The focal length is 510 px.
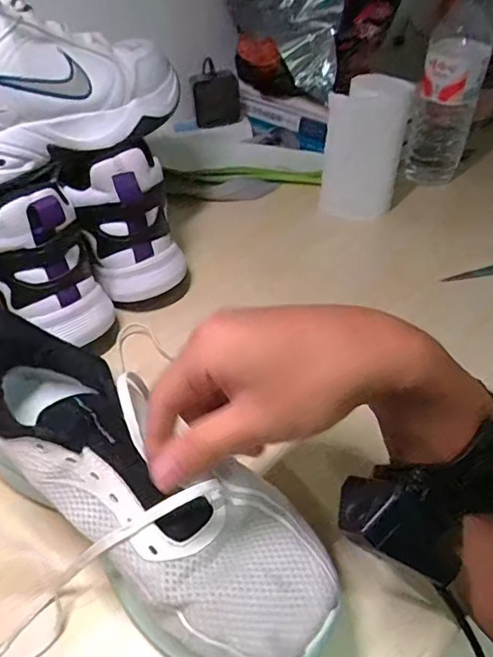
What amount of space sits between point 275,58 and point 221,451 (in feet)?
2.038

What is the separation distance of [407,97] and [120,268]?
339 millimetres

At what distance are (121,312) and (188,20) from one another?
1.362ft

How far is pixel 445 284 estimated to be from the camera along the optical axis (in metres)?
0.533

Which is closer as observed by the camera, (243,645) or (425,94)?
(243,645)

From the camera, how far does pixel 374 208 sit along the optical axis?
1.973 ft

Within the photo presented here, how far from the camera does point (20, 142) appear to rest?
0.374 metres

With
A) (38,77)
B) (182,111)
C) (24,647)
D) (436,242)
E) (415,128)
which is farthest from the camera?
(182,111)

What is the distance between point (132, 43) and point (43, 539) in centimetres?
40.6

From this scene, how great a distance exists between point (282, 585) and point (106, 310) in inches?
10.64

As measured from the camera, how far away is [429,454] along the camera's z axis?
9.65 inches

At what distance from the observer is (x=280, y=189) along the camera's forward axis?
632mm

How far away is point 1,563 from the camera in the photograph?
12.57 inches

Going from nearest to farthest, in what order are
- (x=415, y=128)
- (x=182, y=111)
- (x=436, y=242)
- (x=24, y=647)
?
1. (x=24, y=647)
2. (x=436, y=242)
3. (x=415, y=128)
4. (x=182, y=111)

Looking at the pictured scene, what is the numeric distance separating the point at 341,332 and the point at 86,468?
0.154 m

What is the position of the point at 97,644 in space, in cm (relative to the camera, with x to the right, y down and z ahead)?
(-8.3, 17.7, 28.7)

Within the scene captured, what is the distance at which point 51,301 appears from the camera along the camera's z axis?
39.8 centimetres

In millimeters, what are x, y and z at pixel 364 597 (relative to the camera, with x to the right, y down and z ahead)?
(70, 160, 305)

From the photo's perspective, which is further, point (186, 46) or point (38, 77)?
point (186, 46)

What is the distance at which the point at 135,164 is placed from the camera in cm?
41.7

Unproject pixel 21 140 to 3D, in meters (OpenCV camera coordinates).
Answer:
(-0.163, -0.136, 0.374)

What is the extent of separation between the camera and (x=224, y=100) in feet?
2.372

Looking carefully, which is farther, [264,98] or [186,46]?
[264,98]
